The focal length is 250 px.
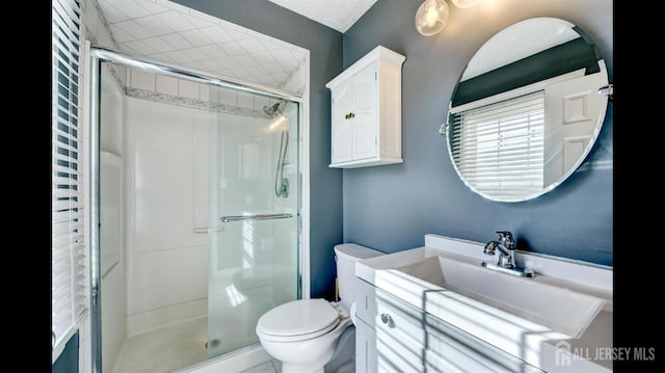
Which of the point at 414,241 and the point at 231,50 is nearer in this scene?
the point at 414,241

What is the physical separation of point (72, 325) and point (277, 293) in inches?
44.3

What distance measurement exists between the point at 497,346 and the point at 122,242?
2.48m

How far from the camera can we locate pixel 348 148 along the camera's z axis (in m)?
1.67

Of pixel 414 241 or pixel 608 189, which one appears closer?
pixel 608 189

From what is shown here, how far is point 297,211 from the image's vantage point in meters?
1.96

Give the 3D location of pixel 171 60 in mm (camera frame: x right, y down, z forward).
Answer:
(-1276, -999, 1972)

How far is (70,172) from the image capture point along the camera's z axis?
1.08m

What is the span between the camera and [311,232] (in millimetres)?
1896

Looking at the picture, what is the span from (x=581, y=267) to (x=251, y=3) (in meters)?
2.19

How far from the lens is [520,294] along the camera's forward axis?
2.88 feet

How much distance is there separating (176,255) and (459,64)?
103 inches

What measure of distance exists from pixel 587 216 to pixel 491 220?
0.99 feet

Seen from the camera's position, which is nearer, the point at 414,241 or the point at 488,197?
the point at 488,197

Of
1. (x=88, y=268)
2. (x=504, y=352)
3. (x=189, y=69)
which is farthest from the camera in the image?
(x=189, y=69)

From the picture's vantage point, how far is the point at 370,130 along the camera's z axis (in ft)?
4.87

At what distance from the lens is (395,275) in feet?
2.86

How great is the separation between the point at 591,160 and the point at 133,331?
3.04 metres

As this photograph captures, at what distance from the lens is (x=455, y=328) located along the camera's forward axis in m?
0.68

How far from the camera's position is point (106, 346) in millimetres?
1502

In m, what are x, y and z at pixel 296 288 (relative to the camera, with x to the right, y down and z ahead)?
(-0.28, 0.80, 1.95)

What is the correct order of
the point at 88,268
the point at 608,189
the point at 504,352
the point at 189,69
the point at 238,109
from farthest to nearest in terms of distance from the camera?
the point at 238,109, the point at 189,69, the point at 88,268, the point at 608,189, the point at 504,352

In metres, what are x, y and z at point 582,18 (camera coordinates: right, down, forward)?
(0.86, -0.58, 0.85)
